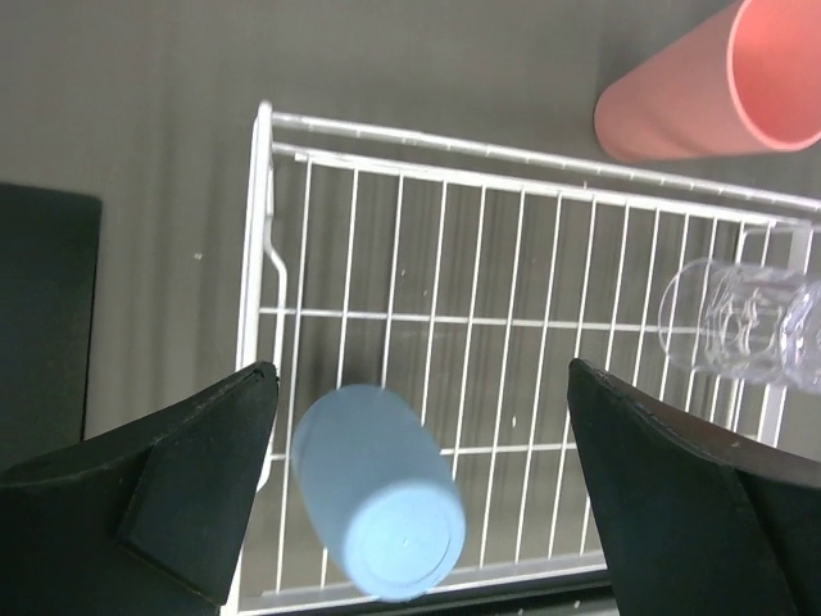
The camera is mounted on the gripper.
Would pushing the pink cup near [660, 109] toward the blue cup near [380, 494] send it rightward in this image? no
After a 180-degree roll of the camera about its lens axis, is the pink cup near [660, 109] pictured to the right or left of the blue cup near [380, 494]? left
A robot ignoring depth compares the image sizes of the blue cup near [380, 494] and the pink cup near [660, 109]. Would it overestimate or underestimate the true size of the blue cup near [380, 494] relative to the pink cup near [660, 109]? overestimate
With depth measured from the camera, does `depth(the pink cup near [660, 109]) < depth(the blue cup near [380, 494])` hold? no
After a quarter turn clockwise of the image, which of the blue cup near [380, 494] or the pink cup near [660, 109] lies closer to the left edge? the blue cup
